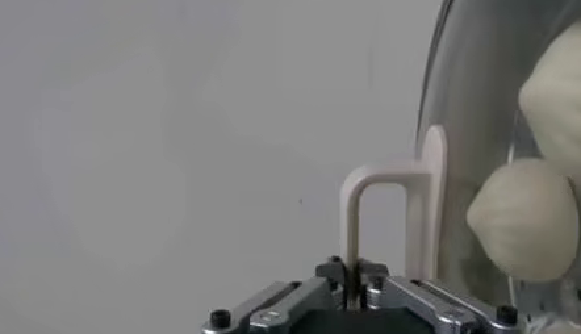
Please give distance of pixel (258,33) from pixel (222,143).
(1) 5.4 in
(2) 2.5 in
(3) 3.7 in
(1) 5.4 in
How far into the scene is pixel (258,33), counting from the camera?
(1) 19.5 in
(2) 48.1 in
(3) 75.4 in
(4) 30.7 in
(1) 19.5 in
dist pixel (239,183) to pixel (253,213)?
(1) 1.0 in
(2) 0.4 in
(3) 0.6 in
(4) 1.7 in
(4) 1.7 in
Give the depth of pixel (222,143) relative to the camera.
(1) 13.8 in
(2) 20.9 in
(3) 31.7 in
(2) 20.9 in
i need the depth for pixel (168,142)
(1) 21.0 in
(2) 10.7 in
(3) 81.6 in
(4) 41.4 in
(1) 21.0 in
